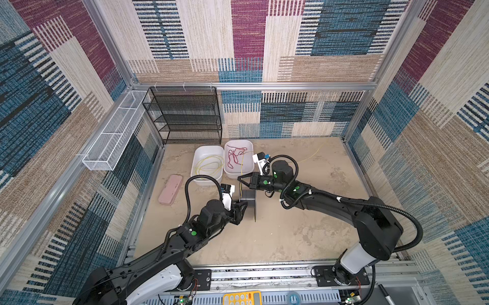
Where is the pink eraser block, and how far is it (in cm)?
(168, 195), 95.4 cm
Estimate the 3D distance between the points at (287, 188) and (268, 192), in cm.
8.7
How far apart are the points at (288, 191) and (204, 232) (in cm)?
30.1
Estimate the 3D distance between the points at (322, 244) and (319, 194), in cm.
37.4
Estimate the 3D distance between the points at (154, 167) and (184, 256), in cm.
76.0
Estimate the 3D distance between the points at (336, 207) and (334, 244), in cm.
40.8
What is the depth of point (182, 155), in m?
1.16
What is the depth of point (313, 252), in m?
0.81
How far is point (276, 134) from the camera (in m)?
1.26
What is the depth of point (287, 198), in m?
0.64
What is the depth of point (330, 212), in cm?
55.4
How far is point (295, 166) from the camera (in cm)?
69.9
